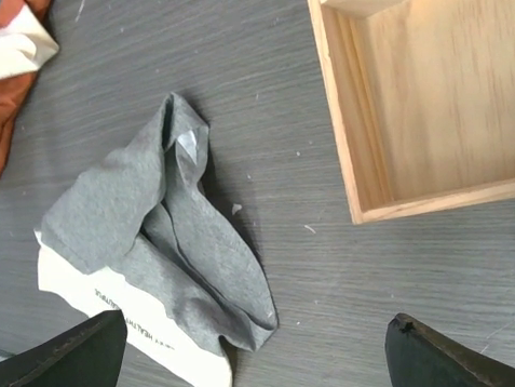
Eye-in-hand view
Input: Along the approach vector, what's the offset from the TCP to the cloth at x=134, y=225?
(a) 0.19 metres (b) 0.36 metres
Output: a
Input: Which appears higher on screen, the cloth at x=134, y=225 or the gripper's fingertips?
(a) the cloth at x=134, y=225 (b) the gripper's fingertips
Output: a
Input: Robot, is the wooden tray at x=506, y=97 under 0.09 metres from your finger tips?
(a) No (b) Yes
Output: a
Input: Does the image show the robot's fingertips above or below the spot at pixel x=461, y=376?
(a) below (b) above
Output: b
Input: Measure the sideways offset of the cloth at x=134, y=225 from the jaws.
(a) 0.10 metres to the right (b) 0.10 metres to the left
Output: b
